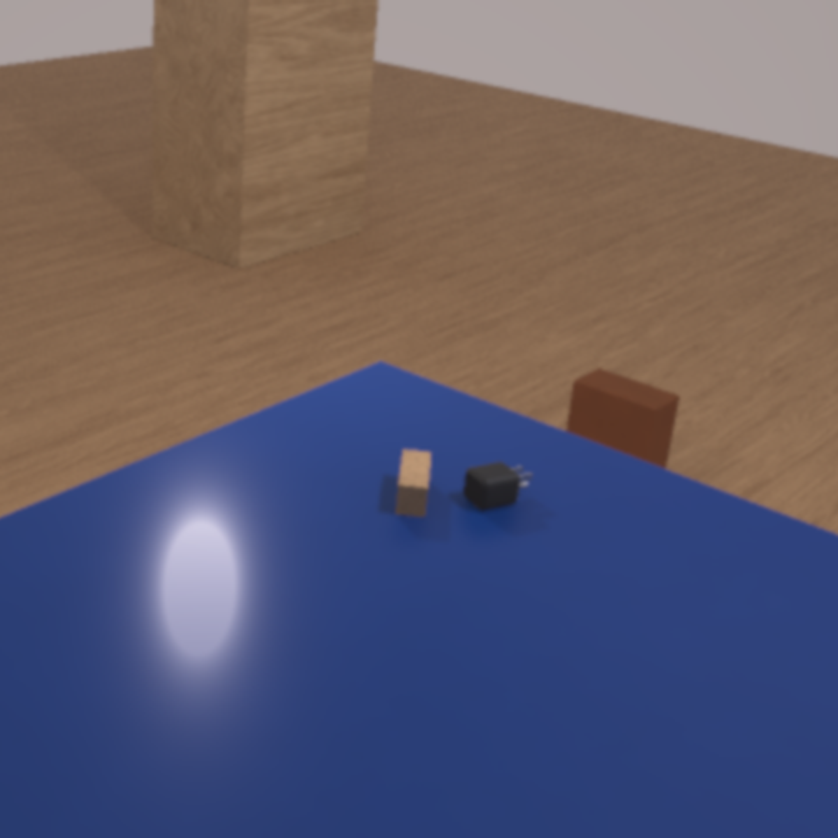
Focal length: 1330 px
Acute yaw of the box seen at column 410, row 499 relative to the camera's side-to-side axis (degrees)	87°
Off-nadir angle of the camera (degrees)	65°
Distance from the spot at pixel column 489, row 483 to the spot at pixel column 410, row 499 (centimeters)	6.6cm
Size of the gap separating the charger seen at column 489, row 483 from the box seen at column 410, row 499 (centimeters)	2.9cm
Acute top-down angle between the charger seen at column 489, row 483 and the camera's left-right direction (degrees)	32°
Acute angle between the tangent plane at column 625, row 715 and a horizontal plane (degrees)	0°
